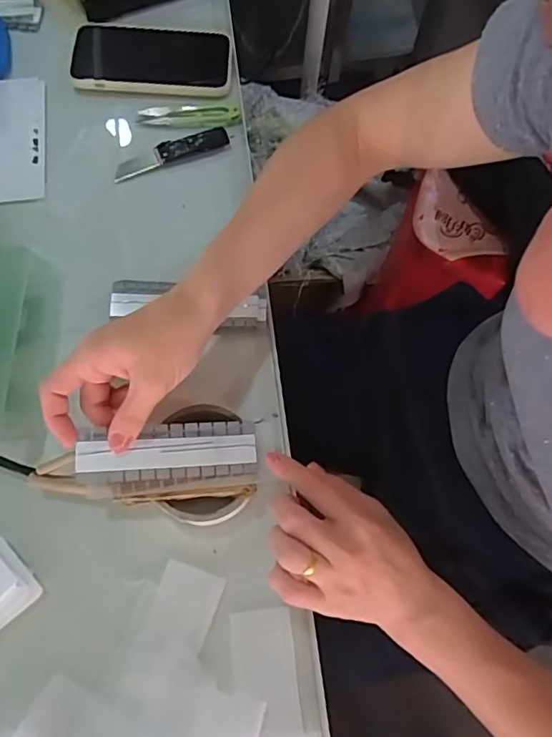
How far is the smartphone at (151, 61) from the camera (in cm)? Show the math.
Edge pixels: (71, 56), (232, 67)
Real size across the view ≈ 16.6 cm
Apparent size = √((232 - 71)² + (67 - 56)²) = 161 px
Focal length ≈ 550 px
Depth = focal length · real size / apparent size = 550 · 16.6 / 161 = 56.7 cm
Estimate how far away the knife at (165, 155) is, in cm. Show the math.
Edge pixels: (115, 172), (228, 134)
Real size across the view ≈ 11.6 cm
Apparent size = √((228 - 115)² + (172 - 134)²) = 119 px
Depth = focal length · real size / apparent size = 550 · 11.6 / 119 = 53.6 cm
